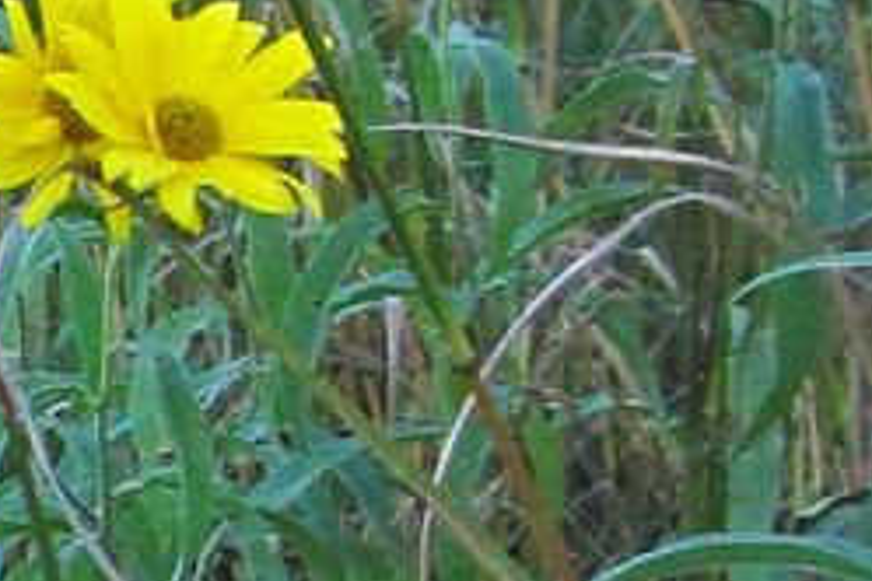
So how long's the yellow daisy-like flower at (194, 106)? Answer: Approximately 6.0 cm.
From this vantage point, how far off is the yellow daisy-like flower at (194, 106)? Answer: Approximately 95.8 cm.
